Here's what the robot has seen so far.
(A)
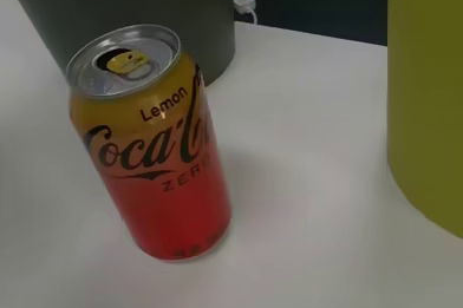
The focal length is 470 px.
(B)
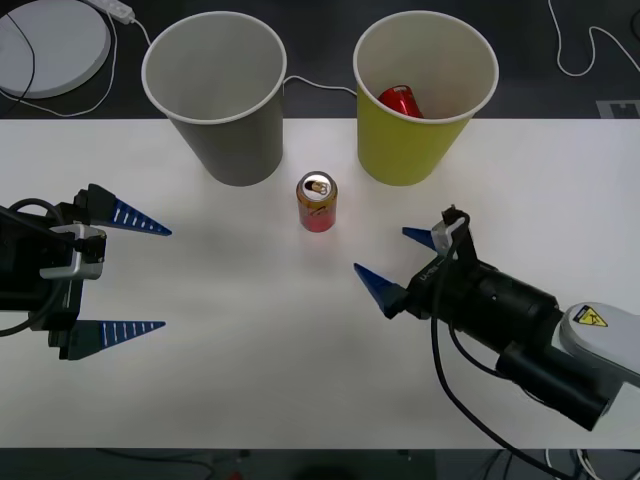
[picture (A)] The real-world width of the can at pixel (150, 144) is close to 63 mm.
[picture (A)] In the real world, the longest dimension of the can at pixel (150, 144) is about 134 mm.
